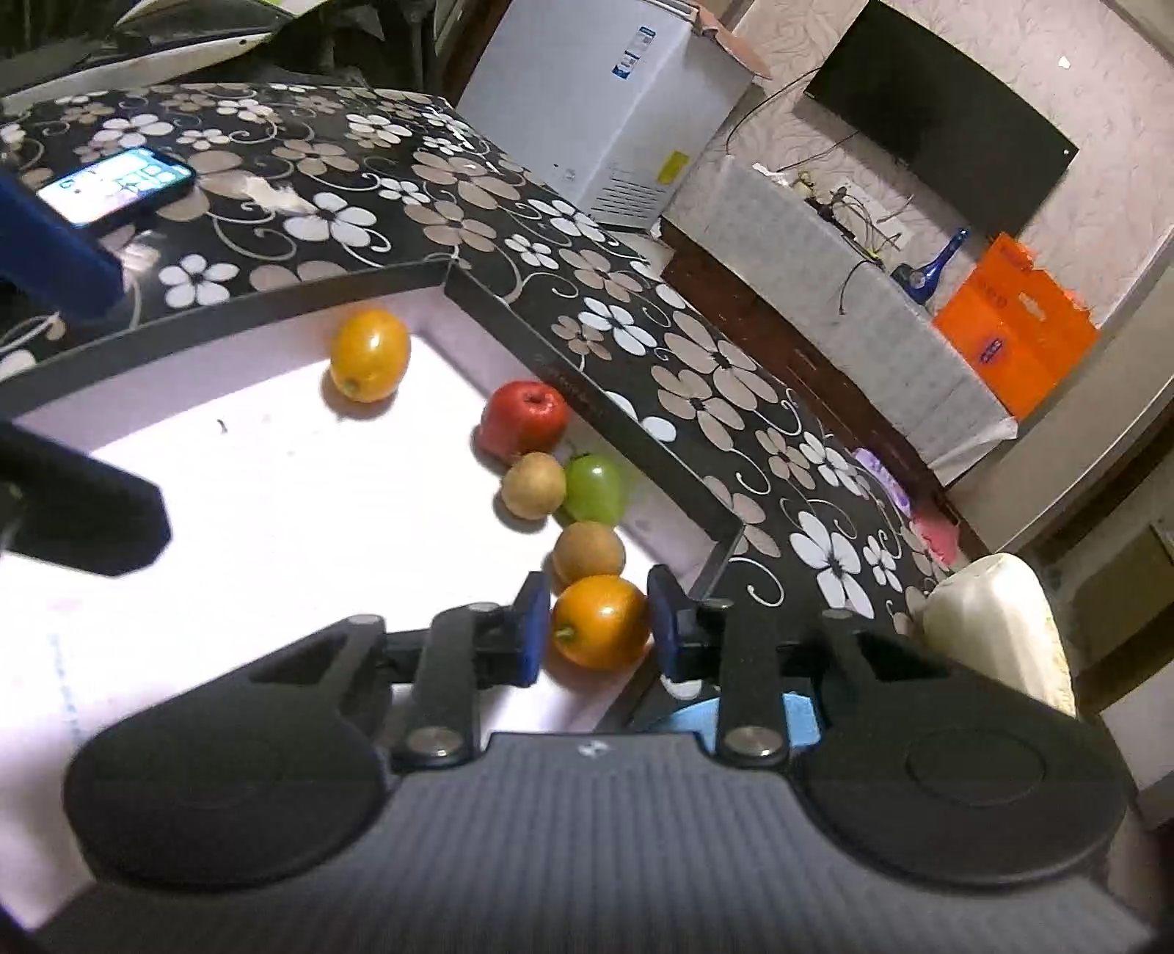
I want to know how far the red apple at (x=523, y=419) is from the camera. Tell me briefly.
Roughly 8 in.
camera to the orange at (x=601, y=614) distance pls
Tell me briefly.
Somewhere near 5 in.
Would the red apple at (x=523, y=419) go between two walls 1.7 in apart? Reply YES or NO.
YES
